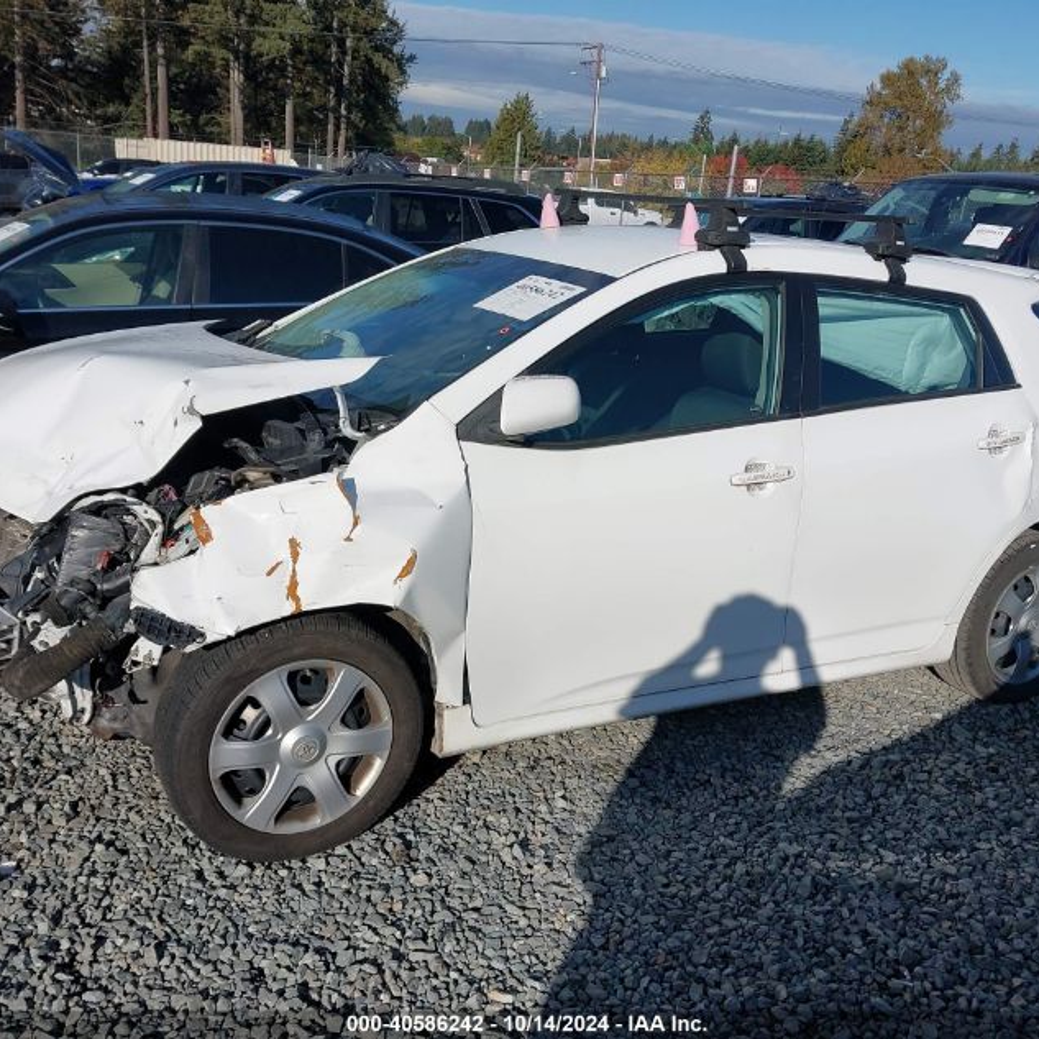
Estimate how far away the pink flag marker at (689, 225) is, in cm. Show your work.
Opposite edges: (693, 203), (685, 248)
Real size across the line of sight: about 16.2 cm
Size in pixels = sqrt((693 - 685)^2 + (248 - 203)^2) = 46 px
Focal length: about 1110 px
Distance = focal length * real size / size in pixels = 1110 * 16.2 / 46 = 390.9 cm
